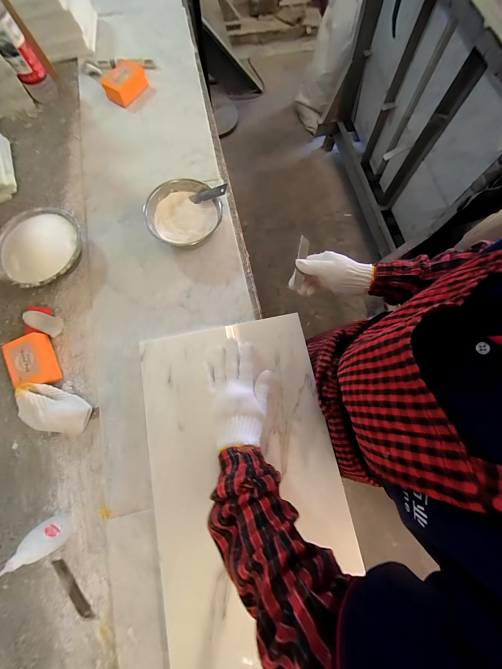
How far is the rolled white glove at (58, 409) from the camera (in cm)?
36.1
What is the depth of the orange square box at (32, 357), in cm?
38.3
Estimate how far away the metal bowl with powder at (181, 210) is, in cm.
42.9
